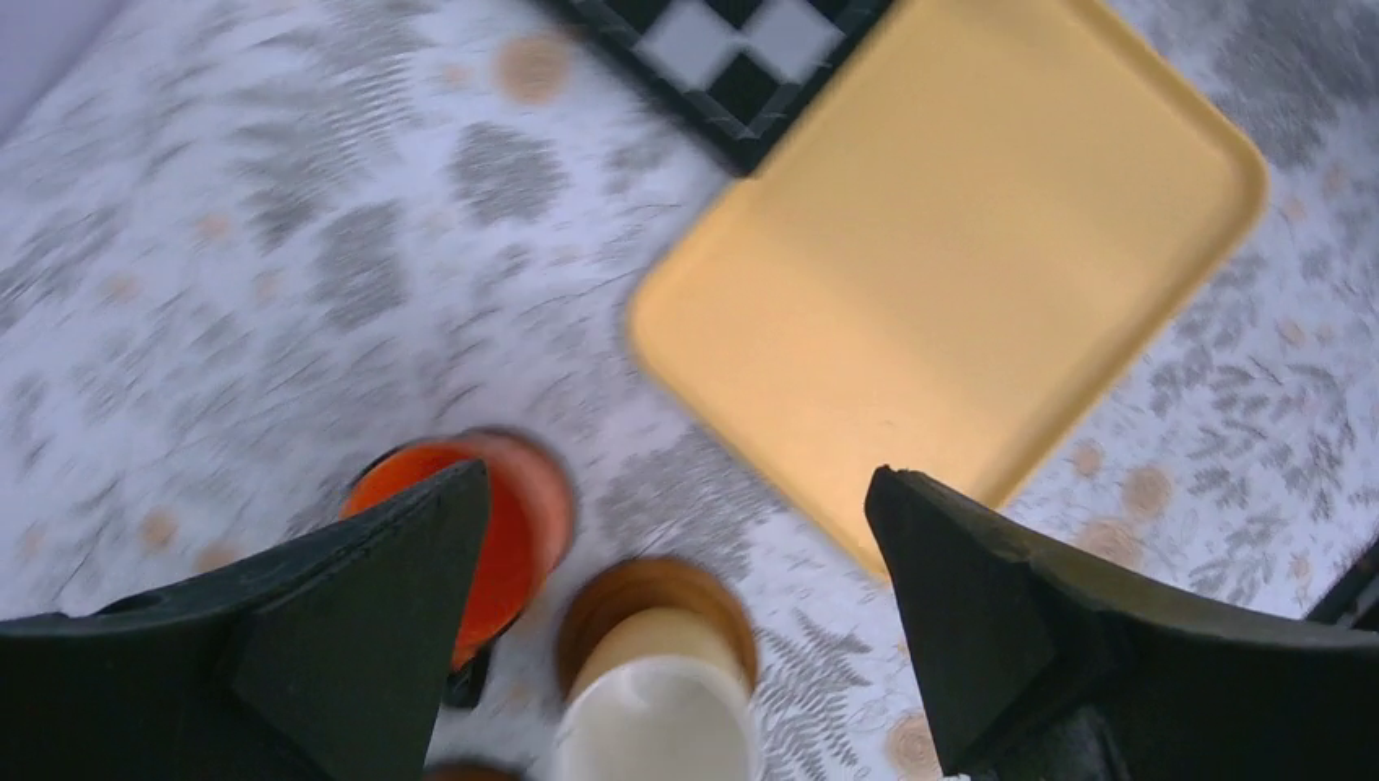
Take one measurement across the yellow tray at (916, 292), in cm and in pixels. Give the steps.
Actual size ≈ 31.4 cm
Opposite edges: (756, 467), (1142, 42)
Apparent size = √((1142 - 756)² + (467 - 42)²) = 574 px
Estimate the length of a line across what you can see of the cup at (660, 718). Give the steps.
Actual size ≈ 7.3 cm
Opposite edges: (563, 718), (752, 718)
Apparent size = 752 - 563 = 189 px
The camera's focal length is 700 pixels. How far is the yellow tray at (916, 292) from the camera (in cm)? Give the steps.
Depth = focal length × actual size / apparent size = 700 × 31.4 / 574 = 38.3 cm
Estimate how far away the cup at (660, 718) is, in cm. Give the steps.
Depth = focal length × actual size / apparent size = 700 × 7.3 / 189 = 27.0 cm
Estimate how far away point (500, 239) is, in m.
0.377
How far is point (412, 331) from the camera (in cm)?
37.7
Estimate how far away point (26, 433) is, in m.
0.374
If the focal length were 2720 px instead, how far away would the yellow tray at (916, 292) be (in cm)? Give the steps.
Depth = focal length × actual size / apparent size = 2720 × 31.4 / 574 = 148.8 cm
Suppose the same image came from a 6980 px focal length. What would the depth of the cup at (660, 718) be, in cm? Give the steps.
Depth = focal length × actual size / apparent size = 6980 × 7.3 / 189 = 269.6 cm
